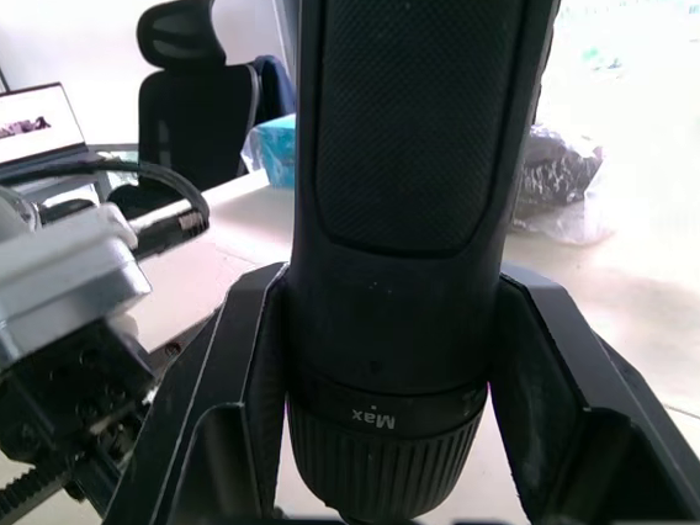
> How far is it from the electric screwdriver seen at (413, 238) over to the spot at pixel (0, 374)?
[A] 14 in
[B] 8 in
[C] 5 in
C
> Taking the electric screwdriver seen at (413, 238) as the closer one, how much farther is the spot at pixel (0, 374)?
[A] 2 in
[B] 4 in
A
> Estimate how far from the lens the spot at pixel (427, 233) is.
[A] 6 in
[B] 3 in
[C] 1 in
B
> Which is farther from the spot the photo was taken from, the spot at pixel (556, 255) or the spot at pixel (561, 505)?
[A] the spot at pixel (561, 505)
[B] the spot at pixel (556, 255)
B
